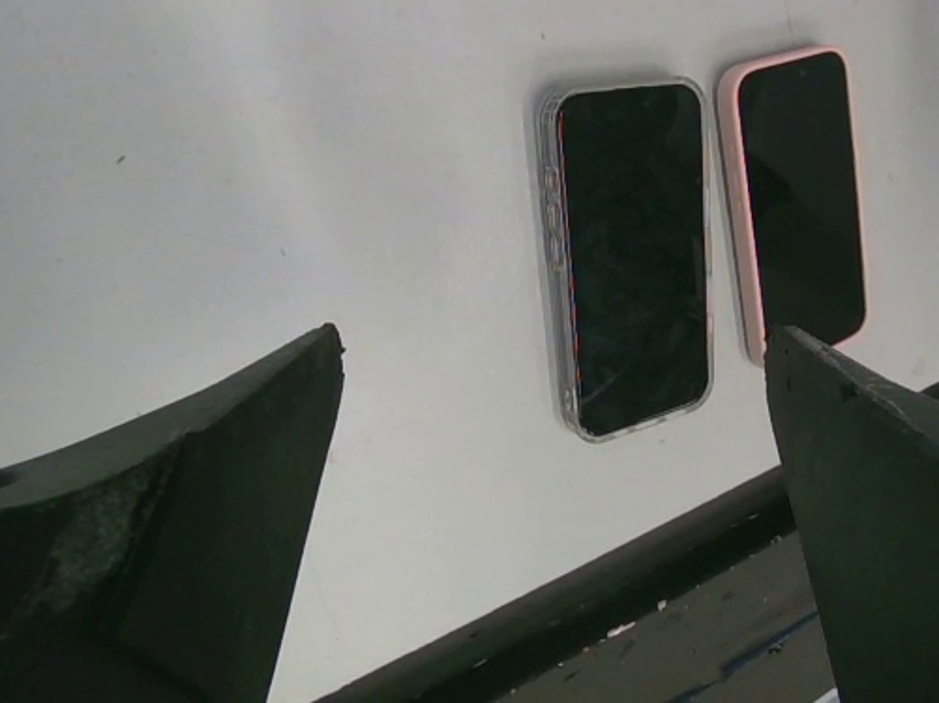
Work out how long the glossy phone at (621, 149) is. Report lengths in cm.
14.7
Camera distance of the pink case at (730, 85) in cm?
31.8
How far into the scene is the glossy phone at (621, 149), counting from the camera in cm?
29.6
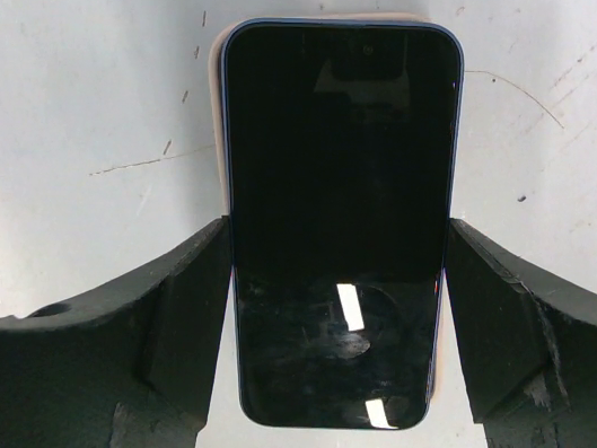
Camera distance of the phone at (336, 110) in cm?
13.6
